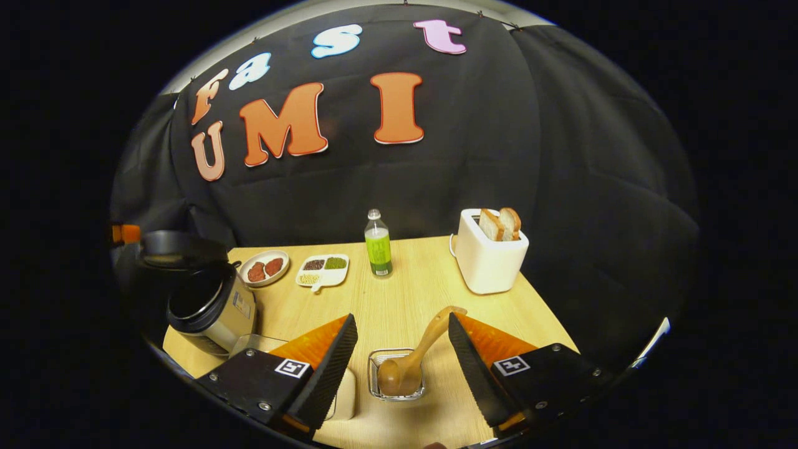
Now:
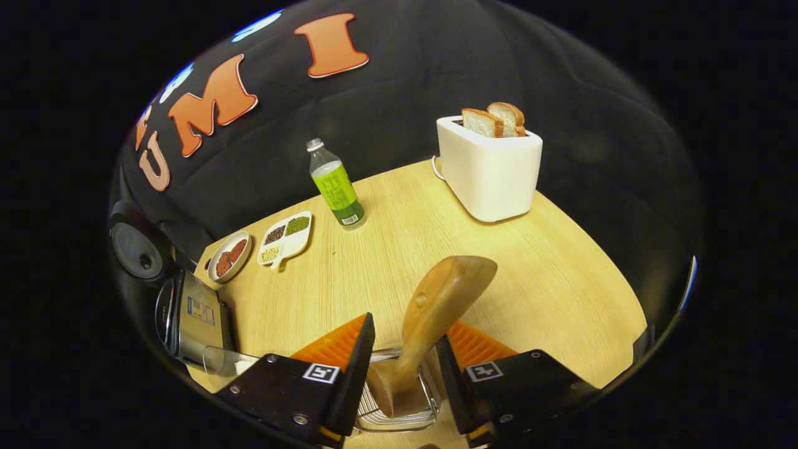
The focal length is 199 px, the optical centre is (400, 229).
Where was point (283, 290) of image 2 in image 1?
[316, 309]
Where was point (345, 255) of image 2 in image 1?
[373, 296]
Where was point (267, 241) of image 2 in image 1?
[305, 267]
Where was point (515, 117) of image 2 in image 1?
[514, 225]
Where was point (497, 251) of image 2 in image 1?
[480, 313]
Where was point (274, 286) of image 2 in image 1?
[308, 304]
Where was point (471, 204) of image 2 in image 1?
[469, 279]
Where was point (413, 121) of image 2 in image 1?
[444, 200]
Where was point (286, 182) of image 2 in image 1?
[331, 224]
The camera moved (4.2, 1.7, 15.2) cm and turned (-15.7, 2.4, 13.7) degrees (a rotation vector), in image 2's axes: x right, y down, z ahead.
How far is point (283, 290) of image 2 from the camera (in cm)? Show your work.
Same point in image 1: (316, 309)
Lens distortion: too large to triangulate
Estimated depth ≈ 31.3 cm
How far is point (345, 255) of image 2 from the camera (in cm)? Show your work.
Same point in image 1: (373, 296)
Lens distortion: too large to triangulate
Estimated depth ≈ 34.7 cm
